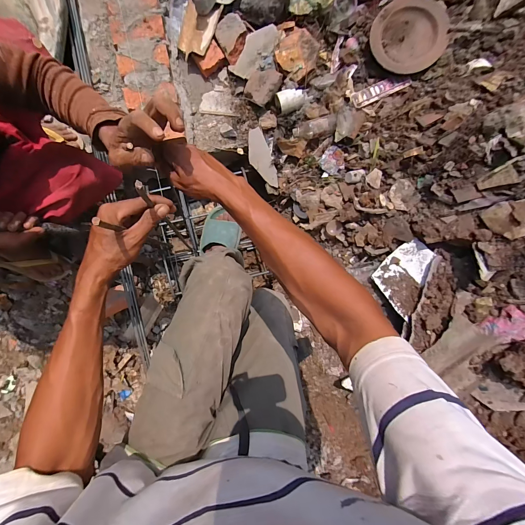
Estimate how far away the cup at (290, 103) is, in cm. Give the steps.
Endpoints: (274, 98), (306, 98)
Real size ≈ 9.6 cm
Size in the image = 306 - 274 = 32 px
Focal length ≈ 270 px
Depth = focal length * real size / size in the image = 270 * 9.6 / 32 = 81.0 cm
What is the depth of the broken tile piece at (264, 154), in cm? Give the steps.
Endpoints: (257, 126), (275, 188)
Real size ≈ 20.8 cm
Size in the image = sqrt((275 - 257)^2 + (188 - 126)^2) = 65 px
Depth = focal length * real size / size in the image = 270 * 20.8 / 65 = 86.4 cm
